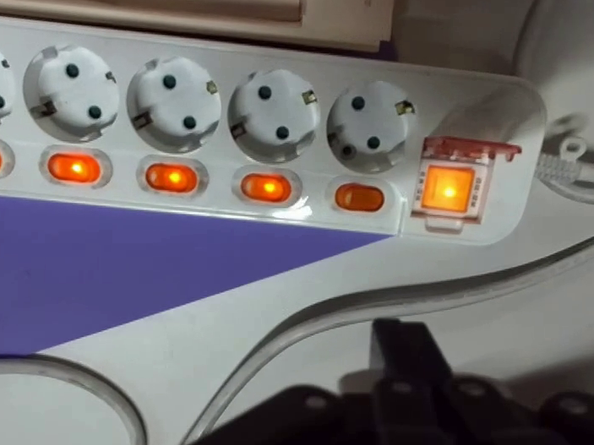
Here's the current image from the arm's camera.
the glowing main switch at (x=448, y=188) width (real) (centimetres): 2.1
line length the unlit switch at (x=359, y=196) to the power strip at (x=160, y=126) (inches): 3.7
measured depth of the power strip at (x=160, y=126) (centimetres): 27.8
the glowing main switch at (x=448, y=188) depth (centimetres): 27.3
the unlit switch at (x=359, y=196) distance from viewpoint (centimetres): 27.8
